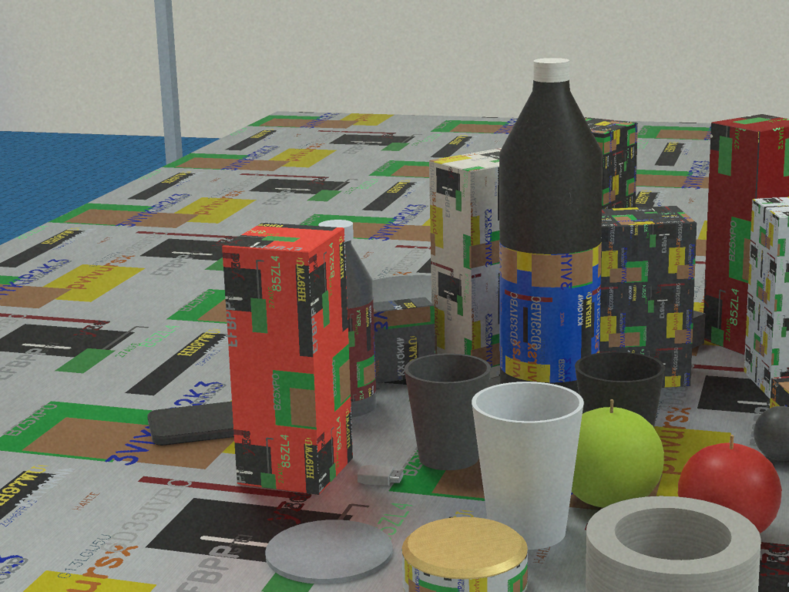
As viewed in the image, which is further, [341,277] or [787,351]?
[787,351]

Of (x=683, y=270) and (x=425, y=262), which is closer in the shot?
(x=683, y=270)

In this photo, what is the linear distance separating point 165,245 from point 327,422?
0.79 metres

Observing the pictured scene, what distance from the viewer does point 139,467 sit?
3.913 feet

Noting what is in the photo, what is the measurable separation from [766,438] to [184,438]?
0.49 meters

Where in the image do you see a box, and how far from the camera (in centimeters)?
(732, 191), 138.7 centimeters

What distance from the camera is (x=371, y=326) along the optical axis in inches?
50.40

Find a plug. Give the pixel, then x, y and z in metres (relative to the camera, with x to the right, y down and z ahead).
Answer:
(379, 475), at (-0.012, 0.142, 1.144)

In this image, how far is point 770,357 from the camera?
1.29 meters

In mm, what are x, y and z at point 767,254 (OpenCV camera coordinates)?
(333, -37, 1288)

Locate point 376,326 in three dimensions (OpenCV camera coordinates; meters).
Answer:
(-0.017, 0.029, 1.349)

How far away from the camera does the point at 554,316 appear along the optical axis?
122.6cm

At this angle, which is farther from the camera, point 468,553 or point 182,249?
point 182,249

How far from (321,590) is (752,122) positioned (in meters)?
0.67

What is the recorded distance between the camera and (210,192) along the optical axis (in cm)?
215.3

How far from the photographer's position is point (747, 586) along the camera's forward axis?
3.016ft

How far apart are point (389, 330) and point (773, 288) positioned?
0.35 metres

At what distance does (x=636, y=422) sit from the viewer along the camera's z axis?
1.08 metres

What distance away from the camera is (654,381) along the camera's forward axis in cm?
114.6
